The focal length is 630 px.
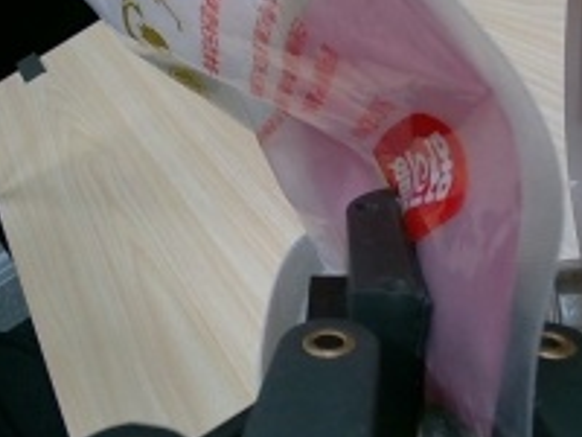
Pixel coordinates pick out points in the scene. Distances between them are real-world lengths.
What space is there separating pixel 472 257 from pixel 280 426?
30mm

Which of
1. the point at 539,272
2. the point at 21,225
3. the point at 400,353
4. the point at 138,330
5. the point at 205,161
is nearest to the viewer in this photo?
the point at 539,272

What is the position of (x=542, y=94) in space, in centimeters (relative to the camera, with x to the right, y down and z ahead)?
(13.6, -6.7, 32.8)

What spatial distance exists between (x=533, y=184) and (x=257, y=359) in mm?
243

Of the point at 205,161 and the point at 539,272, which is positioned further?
the point at 205,161

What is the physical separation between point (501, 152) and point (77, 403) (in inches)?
11.59

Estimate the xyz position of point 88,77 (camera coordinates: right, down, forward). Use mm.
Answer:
(-164, -116, 531)

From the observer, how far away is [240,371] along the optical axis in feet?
0.956

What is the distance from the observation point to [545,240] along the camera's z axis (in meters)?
0.061

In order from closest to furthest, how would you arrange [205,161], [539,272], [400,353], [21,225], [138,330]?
1. [539,272]
2. [400,353]
3. [138,330]
4. [205,161]
5. [21,225]

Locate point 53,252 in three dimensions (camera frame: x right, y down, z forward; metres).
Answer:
(-0.143, 0.020, 0.399)

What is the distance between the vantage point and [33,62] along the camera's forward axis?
1.929ft

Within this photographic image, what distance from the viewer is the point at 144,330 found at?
12.97 inches

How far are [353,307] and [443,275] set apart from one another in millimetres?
12

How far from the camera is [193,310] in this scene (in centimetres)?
32.5

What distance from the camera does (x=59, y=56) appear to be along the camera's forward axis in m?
0.579

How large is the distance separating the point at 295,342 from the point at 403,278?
0.018 meters

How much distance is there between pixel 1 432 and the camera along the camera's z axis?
1.357ft

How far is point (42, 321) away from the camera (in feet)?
1.190

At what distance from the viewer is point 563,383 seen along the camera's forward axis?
67mm

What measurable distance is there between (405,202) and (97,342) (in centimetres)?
27.3

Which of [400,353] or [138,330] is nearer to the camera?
[400,353]
